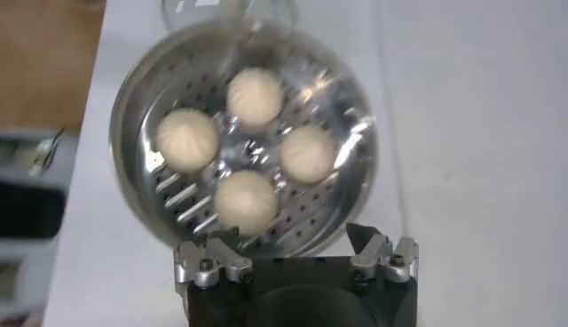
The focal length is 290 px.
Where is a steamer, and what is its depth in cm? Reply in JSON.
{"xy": [124, 115], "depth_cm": 31.9}
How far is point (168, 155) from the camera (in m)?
0.337
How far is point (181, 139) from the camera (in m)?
0.333
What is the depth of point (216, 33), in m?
0.362
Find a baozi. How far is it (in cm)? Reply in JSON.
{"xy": [255, 97], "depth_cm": 36.7}
